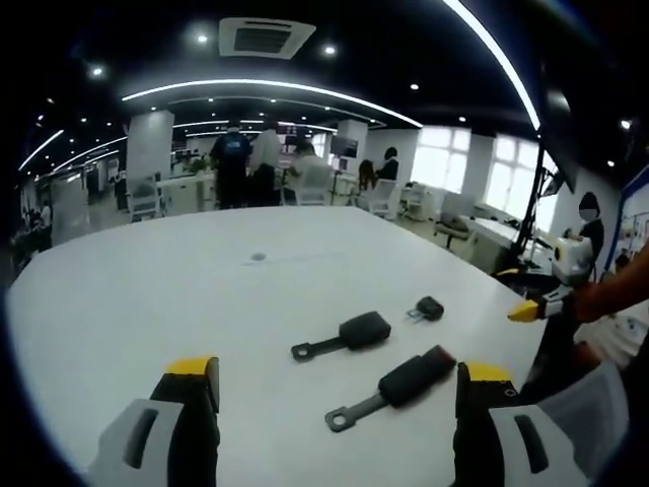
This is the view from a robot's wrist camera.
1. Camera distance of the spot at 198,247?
Roughly 57 centimeters
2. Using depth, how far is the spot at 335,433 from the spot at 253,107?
Roughly 677 centimeters
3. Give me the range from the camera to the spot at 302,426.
Roughly 19 centimeters
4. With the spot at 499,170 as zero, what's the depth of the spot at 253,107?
Roughly 139 centimeters
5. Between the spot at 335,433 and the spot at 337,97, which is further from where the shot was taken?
The spot at 337,97
